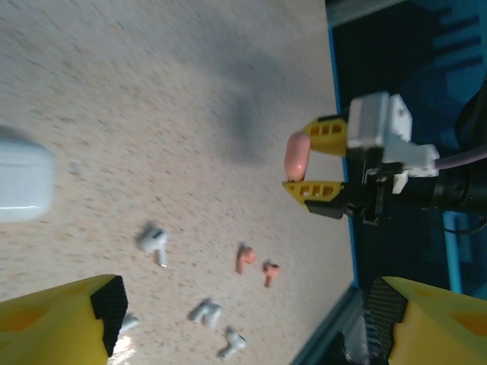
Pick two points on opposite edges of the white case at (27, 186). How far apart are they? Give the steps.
Real span ≈ 4.6 cm
Opposite edges: (27, 138), (27, 220)
Apparent span = 220 - 138 = 82 px
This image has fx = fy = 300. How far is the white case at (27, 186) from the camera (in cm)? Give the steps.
Depth = focal length · real span / apparent span = 300 · 4.6 / 82 = 16.8 cm
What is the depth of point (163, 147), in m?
0.263
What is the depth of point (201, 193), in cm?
29.8
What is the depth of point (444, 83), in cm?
66.5
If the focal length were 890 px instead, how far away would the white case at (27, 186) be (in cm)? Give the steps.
Depth = focal length · real span / apparent span = 890 · 4.6 / 82 = 49.9 cm
